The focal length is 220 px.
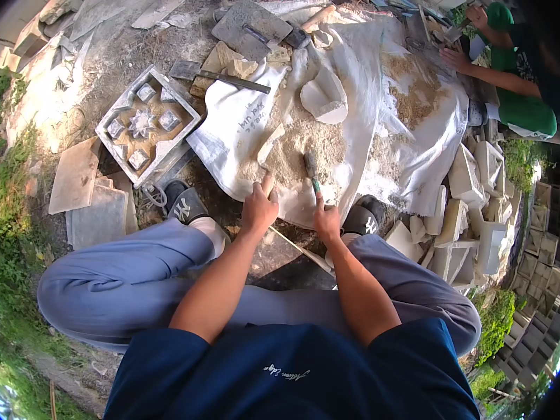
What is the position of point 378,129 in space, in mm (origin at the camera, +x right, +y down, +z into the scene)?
(322, -260, 610)

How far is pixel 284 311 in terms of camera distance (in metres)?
0.41

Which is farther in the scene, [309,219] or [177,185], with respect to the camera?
[309,219]

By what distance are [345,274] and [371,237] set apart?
199 millimetres

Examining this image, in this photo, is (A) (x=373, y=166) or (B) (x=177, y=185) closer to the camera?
(B) (x=177, y=185)

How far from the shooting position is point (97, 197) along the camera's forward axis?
485 millimetres

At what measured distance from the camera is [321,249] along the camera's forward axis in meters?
0.65

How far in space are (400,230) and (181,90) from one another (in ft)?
2.73

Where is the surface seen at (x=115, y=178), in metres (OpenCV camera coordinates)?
(-0.510, -0.105, 0.527)

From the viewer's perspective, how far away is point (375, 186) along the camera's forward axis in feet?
2.08

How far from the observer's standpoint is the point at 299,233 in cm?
63.0

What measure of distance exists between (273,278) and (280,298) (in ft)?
0.22

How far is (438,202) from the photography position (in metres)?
0.61

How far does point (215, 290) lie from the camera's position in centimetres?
32.4

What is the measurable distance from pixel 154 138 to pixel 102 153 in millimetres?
294

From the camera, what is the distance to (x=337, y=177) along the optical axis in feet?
2.02

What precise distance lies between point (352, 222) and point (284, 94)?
1.385 feet

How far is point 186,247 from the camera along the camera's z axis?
0.44 m

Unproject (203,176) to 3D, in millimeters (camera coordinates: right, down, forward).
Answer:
(-220, -97, 587)

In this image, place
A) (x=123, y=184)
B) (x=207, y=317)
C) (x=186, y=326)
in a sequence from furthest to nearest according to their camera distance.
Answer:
(x=123, y=184) → (x=207, y=317) → (x=186, y=326)

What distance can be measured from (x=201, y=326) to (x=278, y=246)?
0.911 feet

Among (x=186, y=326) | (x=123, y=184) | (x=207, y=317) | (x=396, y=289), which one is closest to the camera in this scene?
(x=186, y=326)

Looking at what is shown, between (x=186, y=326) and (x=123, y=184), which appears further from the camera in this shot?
(x=123, y=184)
